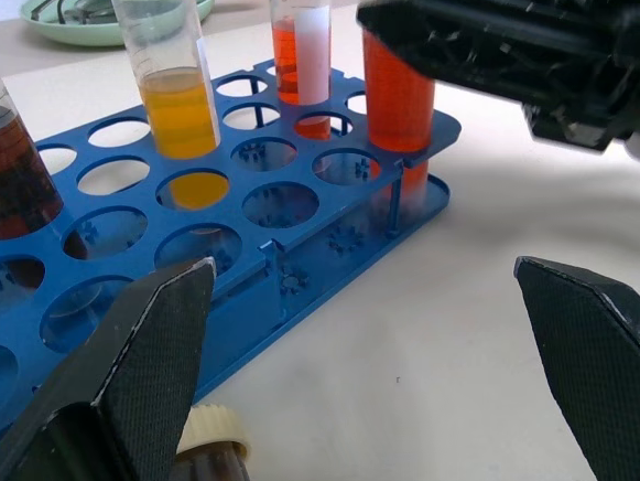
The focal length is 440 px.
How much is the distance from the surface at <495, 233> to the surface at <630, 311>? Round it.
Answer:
About 15 cm, straight-line.
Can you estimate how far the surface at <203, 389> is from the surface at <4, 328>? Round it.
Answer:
Looks like 6 cm.
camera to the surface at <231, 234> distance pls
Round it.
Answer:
Somewhere near 16 cm.
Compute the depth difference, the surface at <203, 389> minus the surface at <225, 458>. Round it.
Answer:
The surface at <203, 389> is 3 cm farther back.
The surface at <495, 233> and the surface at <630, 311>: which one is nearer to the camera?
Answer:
Closer: the surface at <630, 311>
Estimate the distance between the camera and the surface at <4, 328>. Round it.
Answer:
Estimated at 12 cm.
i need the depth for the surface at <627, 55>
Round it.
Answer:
The depth is 12 cm.
